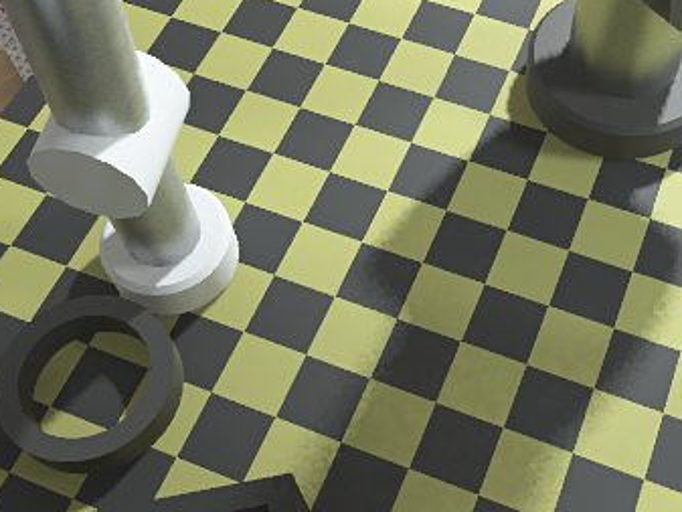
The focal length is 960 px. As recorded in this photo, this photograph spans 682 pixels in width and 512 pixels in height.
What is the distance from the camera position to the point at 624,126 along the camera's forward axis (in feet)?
1.995

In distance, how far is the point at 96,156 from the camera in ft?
1.540

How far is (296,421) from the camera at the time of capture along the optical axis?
570 millimetres

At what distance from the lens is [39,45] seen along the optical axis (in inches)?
16.42

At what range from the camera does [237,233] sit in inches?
25.07
